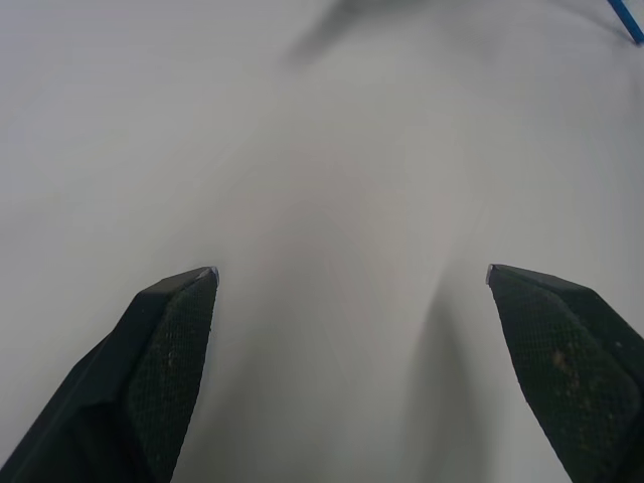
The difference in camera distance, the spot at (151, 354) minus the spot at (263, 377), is -3.5 cm.
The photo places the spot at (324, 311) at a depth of 11.4 cm.
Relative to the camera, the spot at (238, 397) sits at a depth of 9.5 cm.
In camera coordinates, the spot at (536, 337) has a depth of 7.8 cm.
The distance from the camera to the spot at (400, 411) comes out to 10.5 cm.
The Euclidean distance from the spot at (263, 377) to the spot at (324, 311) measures 2.6 cm.
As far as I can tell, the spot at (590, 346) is 6.3 cm from the camera.
